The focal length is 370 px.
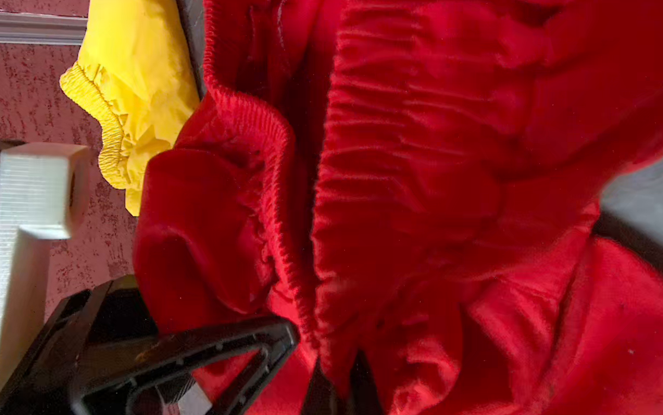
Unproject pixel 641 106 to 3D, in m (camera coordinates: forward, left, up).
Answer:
(0.104, -0.091, 0.028)

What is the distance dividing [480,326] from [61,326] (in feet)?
0.57

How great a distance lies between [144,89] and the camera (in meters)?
0.40

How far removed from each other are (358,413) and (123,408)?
0.326 ft

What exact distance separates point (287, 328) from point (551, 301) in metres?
0.10

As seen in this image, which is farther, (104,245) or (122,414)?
(104,245)

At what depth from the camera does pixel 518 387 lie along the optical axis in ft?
0.44

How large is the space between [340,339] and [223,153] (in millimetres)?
121

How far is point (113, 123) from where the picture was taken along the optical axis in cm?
49.4

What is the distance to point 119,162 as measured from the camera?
490mm

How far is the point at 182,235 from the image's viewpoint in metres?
0.17

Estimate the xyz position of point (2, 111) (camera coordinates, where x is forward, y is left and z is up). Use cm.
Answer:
(59.3, 54.1, 15.0)

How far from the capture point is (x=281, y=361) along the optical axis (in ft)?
0.54

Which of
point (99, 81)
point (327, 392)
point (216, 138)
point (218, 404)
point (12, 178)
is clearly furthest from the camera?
point (99, 81)

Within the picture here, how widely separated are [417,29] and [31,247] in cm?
15.0

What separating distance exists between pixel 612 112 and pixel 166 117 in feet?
1.24

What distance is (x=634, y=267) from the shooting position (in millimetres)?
124

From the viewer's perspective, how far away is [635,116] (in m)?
0.11

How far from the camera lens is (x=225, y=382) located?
171 mm

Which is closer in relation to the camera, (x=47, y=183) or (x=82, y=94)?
(x=47, y=183)

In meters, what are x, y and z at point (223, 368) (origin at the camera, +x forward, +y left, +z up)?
(0.171, 0.048, -0.065)

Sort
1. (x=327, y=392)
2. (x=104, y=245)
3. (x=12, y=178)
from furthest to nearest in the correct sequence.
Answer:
1. (x=104, y=245)
2. (x=12, y=178)
3. (x=327, y=392)
